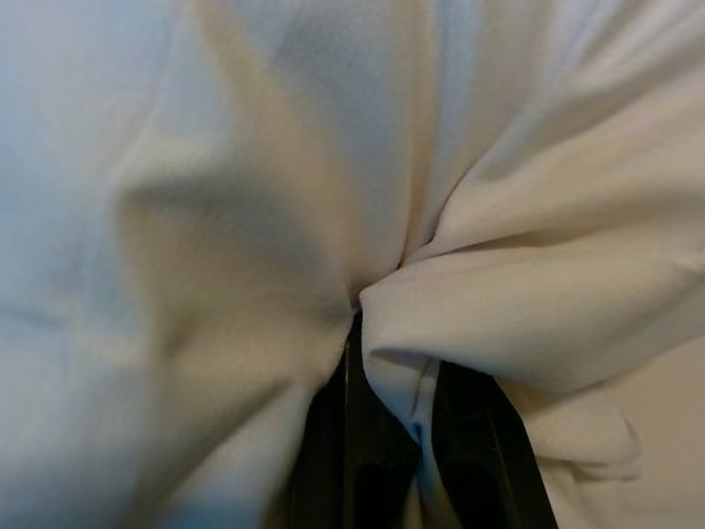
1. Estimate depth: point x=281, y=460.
Its depth is about 6.5 cm.
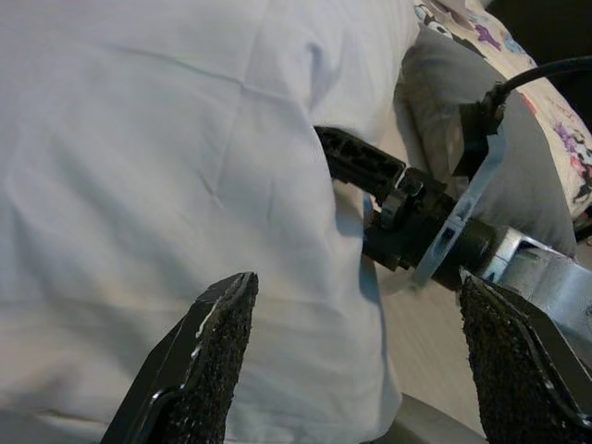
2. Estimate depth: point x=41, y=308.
Its depth is about 15.8 cm.
